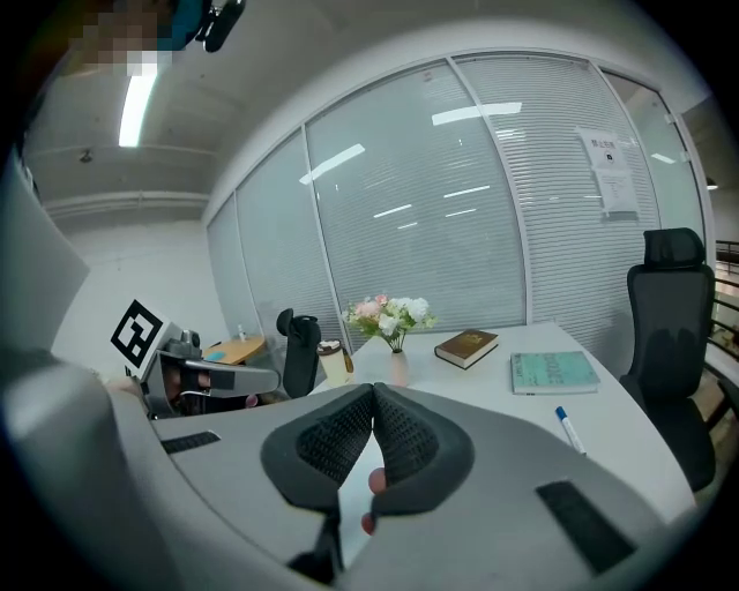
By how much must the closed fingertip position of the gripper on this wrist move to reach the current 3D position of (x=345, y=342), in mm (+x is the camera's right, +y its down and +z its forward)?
(-186, 271, 1104)

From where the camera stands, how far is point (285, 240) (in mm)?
1266

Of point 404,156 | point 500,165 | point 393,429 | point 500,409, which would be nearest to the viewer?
point 393,429

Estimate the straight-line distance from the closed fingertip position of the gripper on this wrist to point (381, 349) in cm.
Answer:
81.3

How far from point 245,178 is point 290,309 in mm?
1653

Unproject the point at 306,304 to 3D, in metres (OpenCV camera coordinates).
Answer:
(-0.515, 0.058, 1.308)

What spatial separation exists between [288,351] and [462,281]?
1112 millimetres

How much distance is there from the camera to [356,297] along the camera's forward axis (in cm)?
111.4

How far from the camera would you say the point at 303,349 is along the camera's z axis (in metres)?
0.854

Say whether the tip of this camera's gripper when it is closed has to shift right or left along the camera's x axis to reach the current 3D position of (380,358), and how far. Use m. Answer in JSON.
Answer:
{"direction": "right", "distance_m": 0.042}

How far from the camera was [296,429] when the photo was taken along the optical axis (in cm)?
5.4

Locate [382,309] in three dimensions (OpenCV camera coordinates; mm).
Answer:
(27, 37, 488)

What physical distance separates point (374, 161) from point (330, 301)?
0.942m

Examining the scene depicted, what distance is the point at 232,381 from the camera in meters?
0.138

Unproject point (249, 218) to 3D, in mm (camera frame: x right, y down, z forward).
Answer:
(-1205, -764, 1426)

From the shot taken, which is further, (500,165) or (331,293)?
(331,293)

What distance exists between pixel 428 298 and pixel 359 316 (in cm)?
55.1

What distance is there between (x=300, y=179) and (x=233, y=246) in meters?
1.217

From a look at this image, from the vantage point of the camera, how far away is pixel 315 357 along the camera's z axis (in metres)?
0.752

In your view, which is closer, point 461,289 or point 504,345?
point 504,345

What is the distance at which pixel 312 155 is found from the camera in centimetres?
101.9

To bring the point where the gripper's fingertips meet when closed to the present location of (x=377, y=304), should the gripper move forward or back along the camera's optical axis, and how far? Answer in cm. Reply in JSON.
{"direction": "forward", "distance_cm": 43.8}

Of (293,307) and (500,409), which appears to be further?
(293,307)

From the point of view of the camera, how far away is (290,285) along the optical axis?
4.407 feet

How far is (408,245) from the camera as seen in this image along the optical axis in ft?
2.999

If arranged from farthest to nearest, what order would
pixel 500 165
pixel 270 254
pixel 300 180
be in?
1. pixel 270 254
2. pixel 300 180
3. pixel 500 165

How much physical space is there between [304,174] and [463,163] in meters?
1.053
